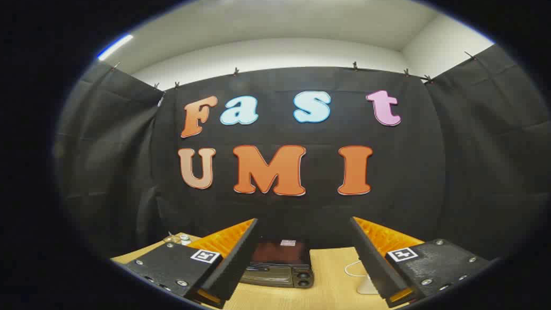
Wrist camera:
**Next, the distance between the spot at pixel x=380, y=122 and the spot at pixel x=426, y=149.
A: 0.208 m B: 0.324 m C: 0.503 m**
B

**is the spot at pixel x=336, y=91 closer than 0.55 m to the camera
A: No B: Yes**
A

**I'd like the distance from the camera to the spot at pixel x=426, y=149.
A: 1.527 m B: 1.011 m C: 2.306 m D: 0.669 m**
D

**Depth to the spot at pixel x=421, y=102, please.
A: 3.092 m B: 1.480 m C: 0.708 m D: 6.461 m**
C

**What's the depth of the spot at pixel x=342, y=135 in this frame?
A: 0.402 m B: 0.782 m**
B

